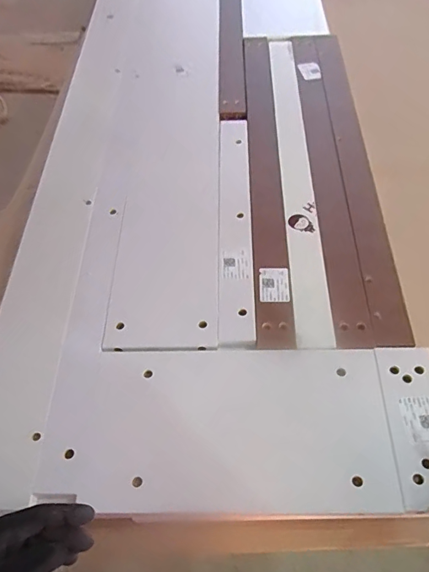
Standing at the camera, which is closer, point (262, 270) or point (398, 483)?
point (398, 483)

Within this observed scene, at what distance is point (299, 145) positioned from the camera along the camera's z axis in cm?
79.5

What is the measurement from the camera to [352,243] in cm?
64.7

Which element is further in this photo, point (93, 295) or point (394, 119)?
point (394, 119)

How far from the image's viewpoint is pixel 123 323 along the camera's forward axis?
57.3cm

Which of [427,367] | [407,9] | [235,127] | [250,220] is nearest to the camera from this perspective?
[427,367]

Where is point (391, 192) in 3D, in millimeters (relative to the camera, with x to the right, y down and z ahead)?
(310, -153, 790)

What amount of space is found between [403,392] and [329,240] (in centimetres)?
25.8

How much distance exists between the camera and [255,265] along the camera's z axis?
0.63 m

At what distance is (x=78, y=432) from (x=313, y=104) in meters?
0.72

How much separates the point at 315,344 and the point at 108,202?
40.9 centimetres

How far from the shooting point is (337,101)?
0.87m

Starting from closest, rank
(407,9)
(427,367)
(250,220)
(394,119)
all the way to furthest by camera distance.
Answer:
(427,367)
(250,220)
(394,119)
(407,9)

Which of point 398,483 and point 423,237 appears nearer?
point 398,483

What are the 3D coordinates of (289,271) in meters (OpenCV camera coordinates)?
(0.106, -0.015, 0.617)

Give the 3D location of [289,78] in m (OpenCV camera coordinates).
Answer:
(0.146, -0.386, 0.923)

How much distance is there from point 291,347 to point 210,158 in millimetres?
389

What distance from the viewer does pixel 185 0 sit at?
1146mm

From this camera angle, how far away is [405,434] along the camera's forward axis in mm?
456

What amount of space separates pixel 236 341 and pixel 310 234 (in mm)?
217

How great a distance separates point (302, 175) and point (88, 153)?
0.36 metres

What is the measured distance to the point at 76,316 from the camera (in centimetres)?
58.0

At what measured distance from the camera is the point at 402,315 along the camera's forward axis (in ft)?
1.83
